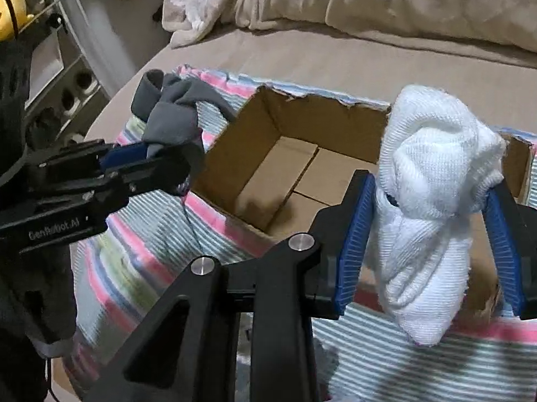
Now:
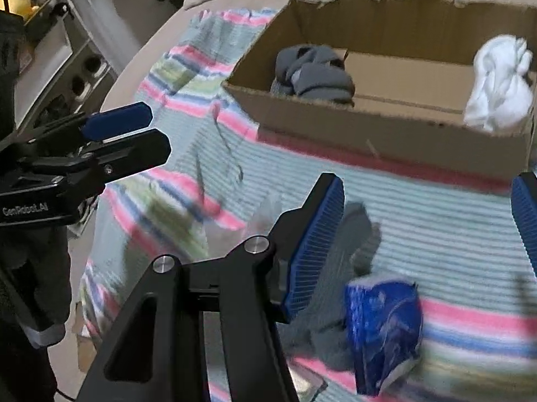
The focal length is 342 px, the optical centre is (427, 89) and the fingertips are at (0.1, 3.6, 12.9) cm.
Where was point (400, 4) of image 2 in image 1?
[372, 113]
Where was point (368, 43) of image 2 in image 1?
[340, 143]
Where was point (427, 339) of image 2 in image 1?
out of view
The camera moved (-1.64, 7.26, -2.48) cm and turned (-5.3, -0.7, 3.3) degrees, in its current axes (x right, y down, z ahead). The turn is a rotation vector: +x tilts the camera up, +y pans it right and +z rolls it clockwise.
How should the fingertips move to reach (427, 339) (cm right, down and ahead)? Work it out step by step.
Same point in image 1: out of view, so can't triangulate
Estimated depth: about 17.9 cm
Right of the camera: about 0.1 cm
Down from the camera: about 16.4 cm
From the fingertips = (right, down, depth) - fingertips = (0.1, 16.4, 17.9) - (0.1, 3.6, 12.9) = (0.0, 12.8, 5.0) cm
Would the fingertips close on that exact spot? no
